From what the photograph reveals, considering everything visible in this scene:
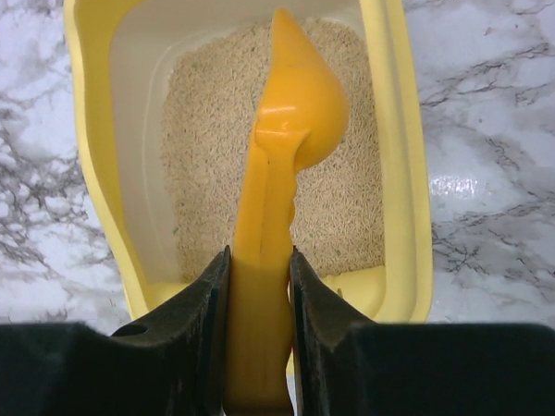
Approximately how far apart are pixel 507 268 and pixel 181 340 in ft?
1.22

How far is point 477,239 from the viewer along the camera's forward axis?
352mm

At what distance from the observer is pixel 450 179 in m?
0.36

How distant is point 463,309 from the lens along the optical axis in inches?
14.02

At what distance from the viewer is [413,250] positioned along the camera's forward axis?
26.8 centimetres

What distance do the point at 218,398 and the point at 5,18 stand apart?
0.59m

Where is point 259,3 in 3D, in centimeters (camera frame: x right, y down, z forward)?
(-1.8, -20.2, 35.7)

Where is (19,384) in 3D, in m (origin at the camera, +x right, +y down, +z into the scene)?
(-0.022, 0.015, 0.031)

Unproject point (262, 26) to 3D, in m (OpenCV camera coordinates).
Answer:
(-0.016, -0.193, 0.385)

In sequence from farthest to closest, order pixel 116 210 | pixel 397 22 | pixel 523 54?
1. pixel 523 54
2. pixel 116 210
3. pixel 397 22

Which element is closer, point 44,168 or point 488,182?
point 488,182

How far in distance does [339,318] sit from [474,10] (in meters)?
0.39

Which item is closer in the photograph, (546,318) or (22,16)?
(546,318)

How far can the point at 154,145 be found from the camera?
403mm

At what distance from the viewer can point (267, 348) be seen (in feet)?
0.36

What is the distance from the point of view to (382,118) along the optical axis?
0.23m

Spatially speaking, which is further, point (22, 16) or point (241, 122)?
point (22, 16)

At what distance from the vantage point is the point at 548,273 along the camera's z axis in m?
0.34

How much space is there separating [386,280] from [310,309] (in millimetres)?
202

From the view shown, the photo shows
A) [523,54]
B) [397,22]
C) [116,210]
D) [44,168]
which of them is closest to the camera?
[397,22]

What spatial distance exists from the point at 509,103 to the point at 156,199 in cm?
37.0

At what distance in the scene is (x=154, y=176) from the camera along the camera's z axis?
0.40 m

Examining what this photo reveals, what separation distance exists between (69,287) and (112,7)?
13.38 inches
